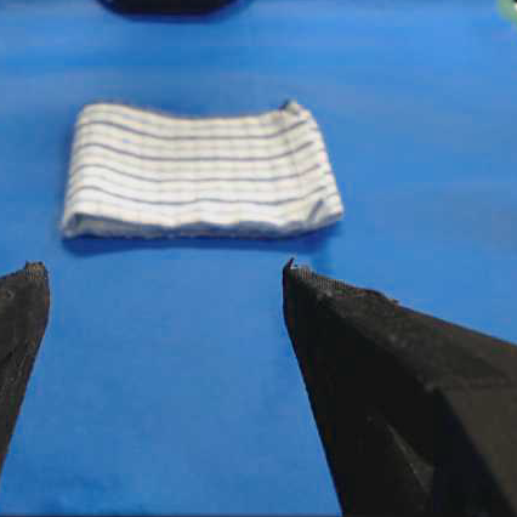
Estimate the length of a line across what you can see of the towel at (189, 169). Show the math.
Real size ~ 17.8 cm
Edge pixels: (69, 169), (331, 169)
Apparent size = 331 - 69 = 262 px
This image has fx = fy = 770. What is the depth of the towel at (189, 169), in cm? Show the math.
Distance = focal length * real size / apparent size = 770 * 17.8 / 262 = 52.3 cm
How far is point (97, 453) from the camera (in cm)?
38.3
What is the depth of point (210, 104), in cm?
61.5
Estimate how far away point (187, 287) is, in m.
0.465
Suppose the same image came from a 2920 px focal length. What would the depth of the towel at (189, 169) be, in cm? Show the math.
Distance = focal length * real size / apparent size = 2920 * 17.8 / 262 = 198.4 cm
